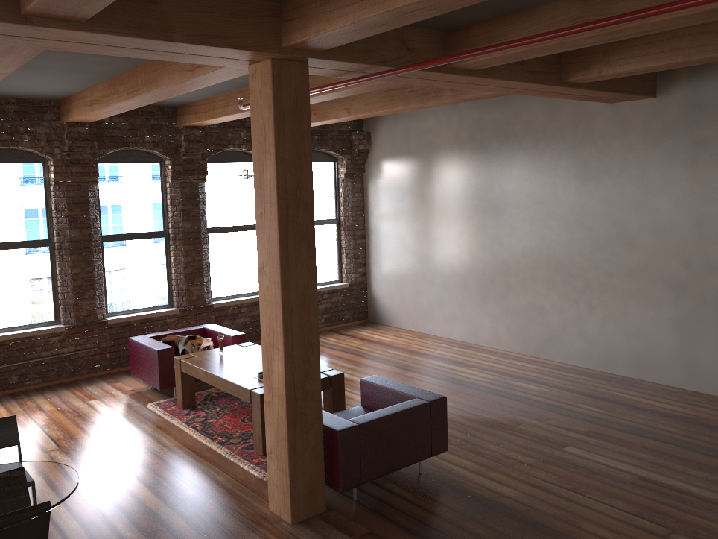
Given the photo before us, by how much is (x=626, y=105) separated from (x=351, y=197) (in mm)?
4688

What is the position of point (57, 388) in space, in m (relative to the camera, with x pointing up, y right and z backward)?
(-1.40, -3.56, -7.83)

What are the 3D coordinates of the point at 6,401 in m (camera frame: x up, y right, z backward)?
(-1.47, -3.94, -7.41)

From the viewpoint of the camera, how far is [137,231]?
28.6ft

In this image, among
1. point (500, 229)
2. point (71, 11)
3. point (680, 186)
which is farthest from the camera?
point (500, 229)

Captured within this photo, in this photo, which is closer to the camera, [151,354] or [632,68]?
[632,68]

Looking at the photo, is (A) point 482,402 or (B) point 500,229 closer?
(A) point 482,402

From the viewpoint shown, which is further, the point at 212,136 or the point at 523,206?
the point at 212,136

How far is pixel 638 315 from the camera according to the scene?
7.38 metres

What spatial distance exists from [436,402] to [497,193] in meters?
4.29

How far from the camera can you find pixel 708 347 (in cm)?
683

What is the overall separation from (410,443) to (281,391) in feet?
3.87

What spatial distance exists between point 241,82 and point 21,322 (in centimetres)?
395

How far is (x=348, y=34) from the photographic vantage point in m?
3.73

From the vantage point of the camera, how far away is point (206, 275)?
9218 millimetres

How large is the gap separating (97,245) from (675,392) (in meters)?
6.90

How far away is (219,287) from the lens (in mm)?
9505

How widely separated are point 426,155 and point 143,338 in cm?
472

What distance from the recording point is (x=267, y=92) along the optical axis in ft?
13.8

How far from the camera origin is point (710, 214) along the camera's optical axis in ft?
21.8

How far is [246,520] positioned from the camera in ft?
15.1

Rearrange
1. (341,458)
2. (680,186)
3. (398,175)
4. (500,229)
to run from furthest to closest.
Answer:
(398,175), (500,229), (680,186), (341,458)

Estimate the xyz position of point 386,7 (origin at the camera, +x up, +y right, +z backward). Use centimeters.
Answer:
(131, 14, -326)
